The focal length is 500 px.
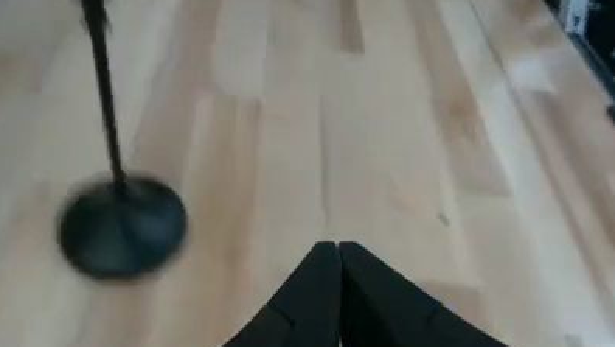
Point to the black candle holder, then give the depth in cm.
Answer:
(111, 129), 22.7 cm

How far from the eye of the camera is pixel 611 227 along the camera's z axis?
0.354 metres

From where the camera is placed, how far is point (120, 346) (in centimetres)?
23.5

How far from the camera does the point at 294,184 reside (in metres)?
0.328

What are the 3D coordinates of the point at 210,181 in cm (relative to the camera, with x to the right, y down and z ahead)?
(-6.2, 0.5, 31.7)

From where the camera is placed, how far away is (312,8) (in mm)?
492

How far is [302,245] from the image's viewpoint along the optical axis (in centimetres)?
29.6

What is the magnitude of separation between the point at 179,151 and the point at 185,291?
0.104 m

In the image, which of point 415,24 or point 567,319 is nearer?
point 567,319

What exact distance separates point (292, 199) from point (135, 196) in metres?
0.095

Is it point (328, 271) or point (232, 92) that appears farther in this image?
point (232, 92)

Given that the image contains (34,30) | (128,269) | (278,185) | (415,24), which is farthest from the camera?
(415,24)

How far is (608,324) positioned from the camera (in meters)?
0.297

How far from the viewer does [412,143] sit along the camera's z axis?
378 millimetres

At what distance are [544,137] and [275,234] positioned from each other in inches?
9.85

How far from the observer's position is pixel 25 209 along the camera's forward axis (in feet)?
0.909

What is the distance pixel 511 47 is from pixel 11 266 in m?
0.474

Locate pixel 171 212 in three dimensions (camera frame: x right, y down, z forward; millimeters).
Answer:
(-77, 22, 281)
